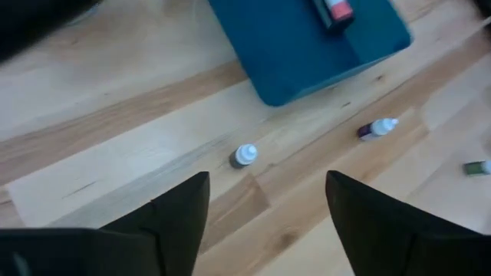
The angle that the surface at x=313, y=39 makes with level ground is 1 degree.
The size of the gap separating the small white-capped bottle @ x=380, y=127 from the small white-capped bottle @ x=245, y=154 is 6.0 inches.
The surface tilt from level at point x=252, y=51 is 85 degrees.
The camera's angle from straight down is 23 degrees.
